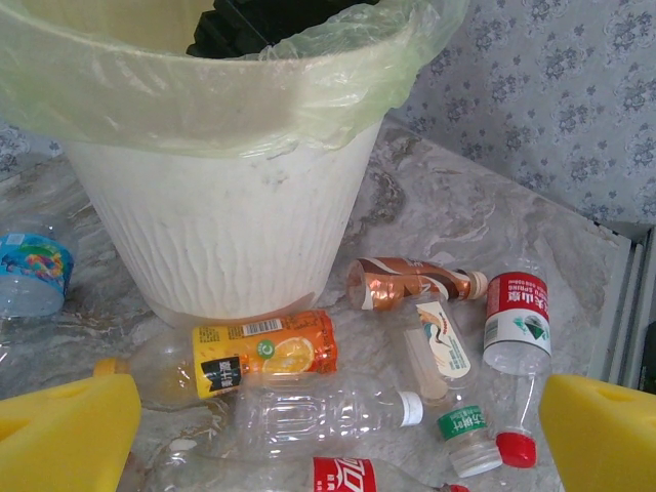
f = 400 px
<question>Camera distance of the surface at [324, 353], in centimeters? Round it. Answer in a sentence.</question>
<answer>Measured from the camera, the surface at [324, 353] is 35 centimeters away.</answer>
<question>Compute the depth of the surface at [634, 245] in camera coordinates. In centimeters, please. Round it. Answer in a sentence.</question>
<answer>Along the camera's viewing axis, the surface at [634, 245] is 62 centimeters out.</answer>
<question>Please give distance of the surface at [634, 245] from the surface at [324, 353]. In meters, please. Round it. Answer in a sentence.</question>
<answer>A string stretched from the surface at [634, 245] to the surface at [324, 353] would measure 0.55 meters.</answer>
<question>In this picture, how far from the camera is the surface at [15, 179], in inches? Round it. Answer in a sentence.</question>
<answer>From the viewpoint of this photo, the surface at [15, 179] is 20 inches away.</answer>
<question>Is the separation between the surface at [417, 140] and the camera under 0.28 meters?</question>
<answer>No</answer>
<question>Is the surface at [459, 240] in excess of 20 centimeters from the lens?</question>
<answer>Yes</answer>
